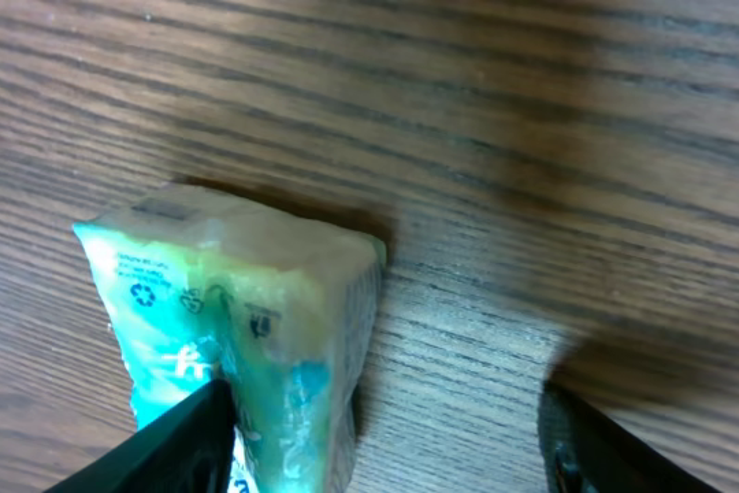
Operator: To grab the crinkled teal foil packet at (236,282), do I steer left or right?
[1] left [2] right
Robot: 1
